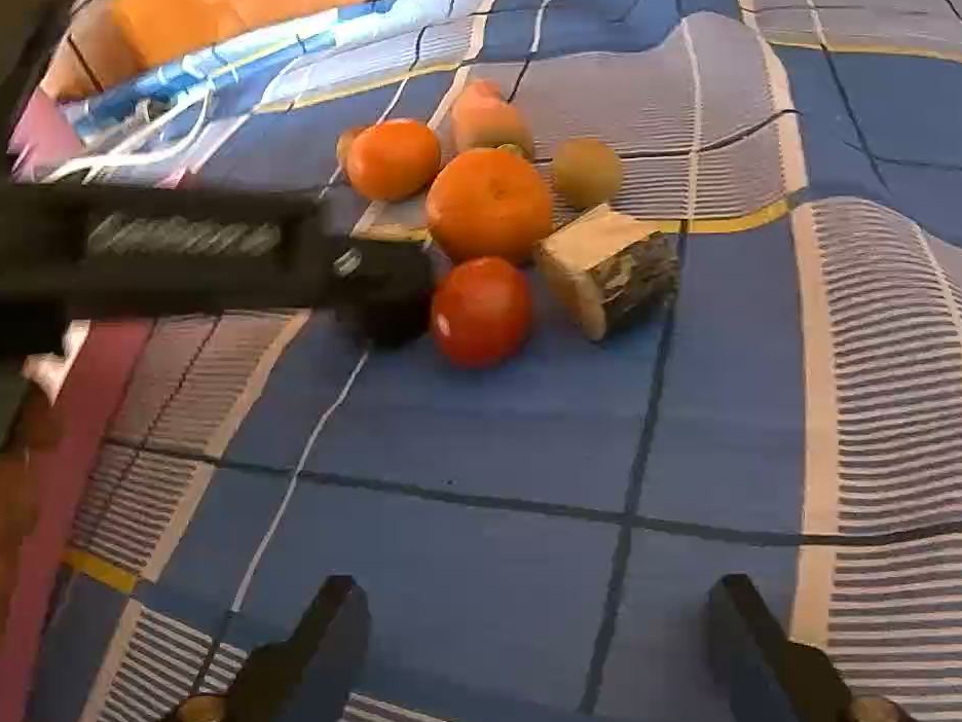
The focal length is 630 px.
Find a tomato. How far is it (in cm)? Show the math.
Location: (483, 302)
Edge pixels: (481, 257), (481, 367)
Size in pixels = 367 - 257 = 110 px
Physical size ~ 3.0 cm
Depth = focal length * physical size / size in pixels = 630 * 3.0 / 110 = 17.2 cm
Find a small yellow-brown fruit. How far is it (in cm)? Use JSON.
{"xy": [586, 172], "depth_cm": 20.3}
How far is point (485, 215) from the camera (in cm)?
18.4
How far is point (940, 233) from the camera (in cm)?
16.8
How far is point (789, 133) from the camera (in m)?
0.19
